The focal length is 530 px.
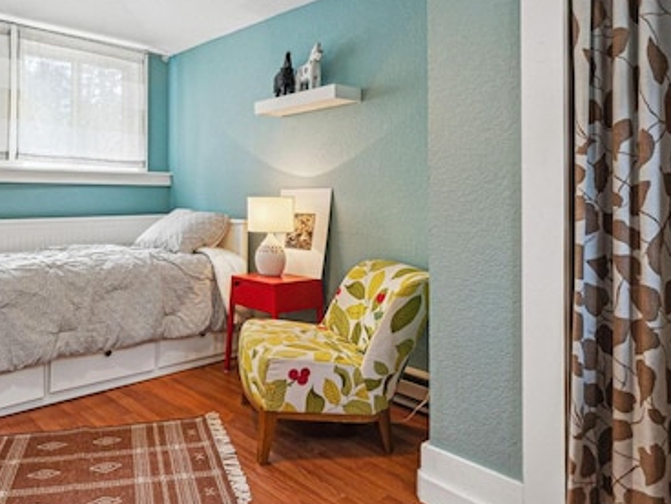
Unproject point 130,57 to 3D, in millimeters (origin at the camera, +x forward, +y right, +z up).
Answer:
(4055, -1692, 1604)

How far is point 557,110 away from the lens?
159 centimetres

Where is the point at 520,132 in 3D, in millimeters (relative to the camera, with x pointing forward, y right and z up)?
(1680, 529, 359)

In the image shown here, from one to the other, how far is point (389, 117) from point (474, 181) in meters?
1.28

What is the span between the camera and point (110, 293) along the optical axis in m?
2.71

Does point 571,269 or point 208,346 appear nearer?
point 571,269

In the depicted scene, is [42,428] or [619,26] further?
[42,428]

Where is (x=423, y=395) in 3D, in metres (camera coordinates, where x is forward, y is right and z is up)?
(2.84, 0.41, -0.71)

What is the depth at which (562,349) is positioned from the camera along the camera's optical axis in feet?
5.35

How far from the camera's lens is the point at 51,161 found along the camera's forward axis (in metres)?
3.62

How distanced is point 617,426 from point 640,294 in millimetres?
361

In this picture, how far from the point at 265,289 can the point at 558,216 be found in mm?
1685

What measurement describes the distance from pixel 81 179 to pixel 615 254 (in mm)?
3451

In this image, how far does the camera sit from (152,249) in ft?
11.0

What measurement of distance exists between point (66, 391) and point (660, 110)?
2699mm

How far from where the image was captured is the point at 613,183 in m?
1.56

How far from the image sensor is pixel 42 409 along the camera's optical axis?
2477 mm

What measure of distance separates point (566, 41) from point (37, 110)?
3.43 m

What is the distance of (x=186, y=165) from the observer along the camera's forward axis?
4215 mm

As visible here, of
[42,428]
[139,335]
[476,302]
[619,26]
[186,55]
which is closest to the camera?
[619,26]

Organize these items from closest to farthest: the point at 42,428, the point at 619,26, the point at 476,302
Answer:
the point at 619,26, the point at 476,302, the point at 42,428

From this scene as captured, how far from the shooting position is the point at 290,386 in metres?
2.11
